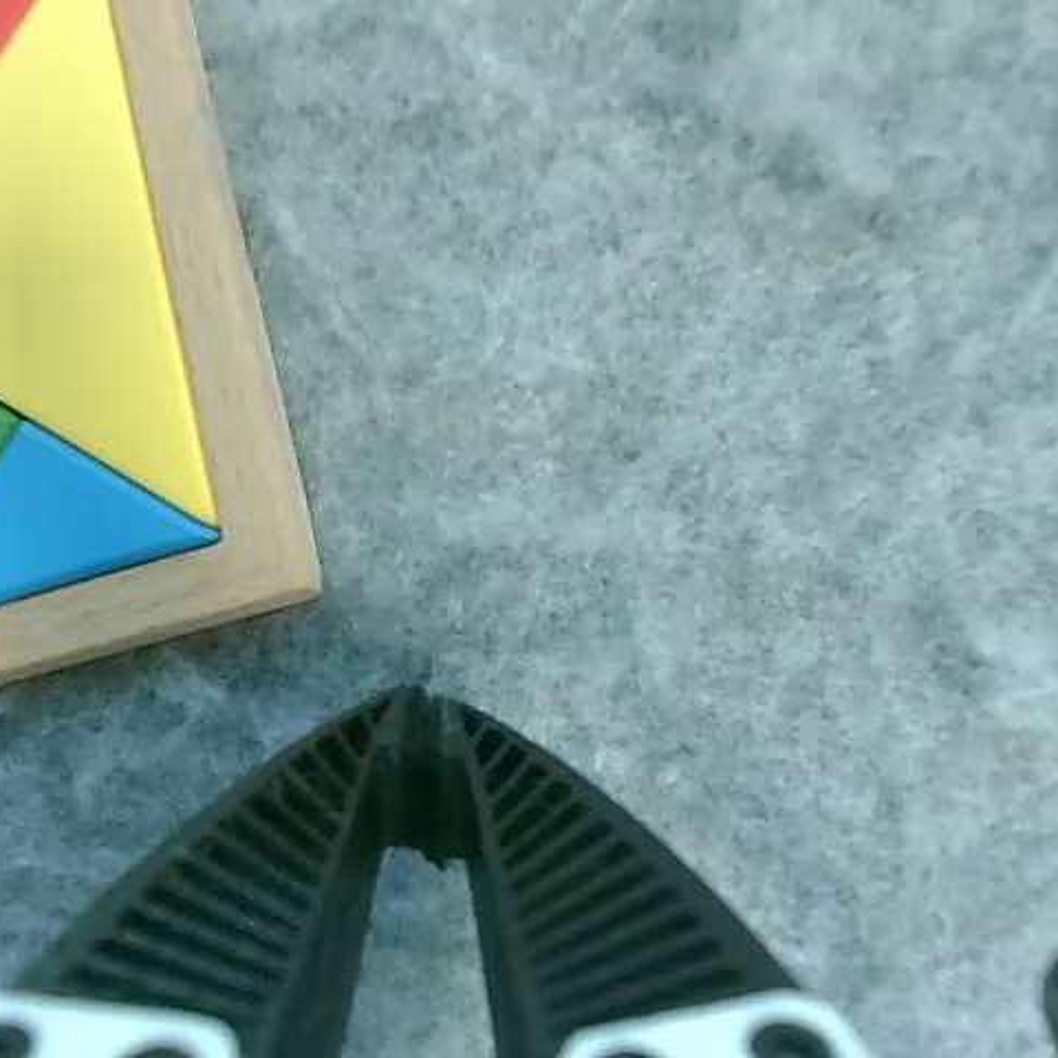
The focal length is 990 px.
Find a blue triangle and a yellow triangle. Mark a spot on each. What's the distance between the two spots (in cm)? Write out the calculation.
Blue triangle: at (51, 519), depth ≈ 13.6 cm
Yellow triangle: at (16, 270), depth ≈ 14.1 cm
Difference in the image plane ≈ 3.6 cm
Depth difference = 14.1 - 13.6 = 0.5 cm
Total distance = √(difference in the image plane² + depth difference²) = √(3.6² + 0.5²) = 3.6 cm
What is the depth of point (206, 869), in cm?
9.2
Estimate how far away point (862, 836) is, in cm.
12.5
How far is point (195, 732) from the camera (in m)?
0.139
